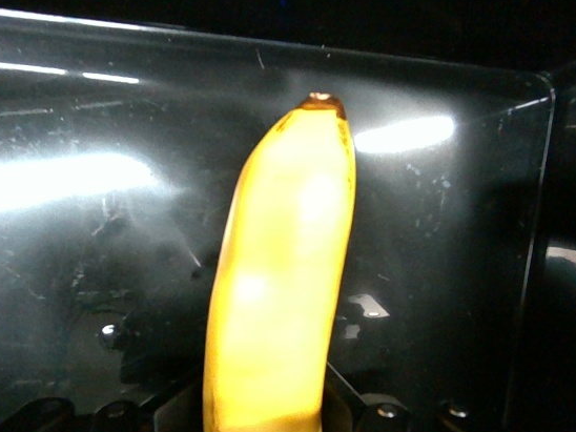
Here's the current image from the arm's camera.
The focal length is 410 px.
What's the straight distance from the spot at (373,16) over to the spot at (147,117) in cm?
8.0

depth from camera for the spot at (268,370)
Use cm.
10.2

What's the distance to the spot at (147,117) from the camera position in cm?
14.1

